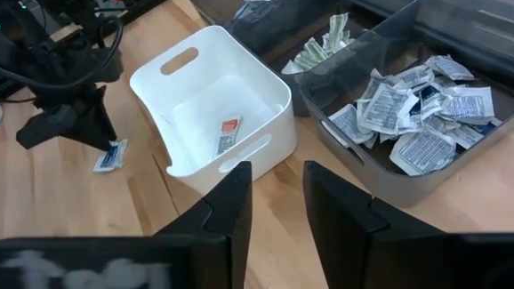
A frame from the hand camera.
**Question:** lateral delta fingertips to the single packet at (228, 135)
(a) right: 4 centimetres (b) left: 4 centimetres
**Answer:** (b)

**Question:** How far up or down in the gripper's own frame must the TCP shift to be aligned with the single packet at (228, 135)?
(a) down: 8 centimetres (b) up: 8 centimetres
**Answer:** (a)

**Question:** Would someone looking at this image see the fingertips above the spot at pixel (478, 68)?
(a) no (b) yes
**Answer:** (a)

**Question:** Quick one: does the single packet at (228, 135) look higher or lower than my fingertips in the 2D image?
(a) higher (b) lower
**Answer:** (a)

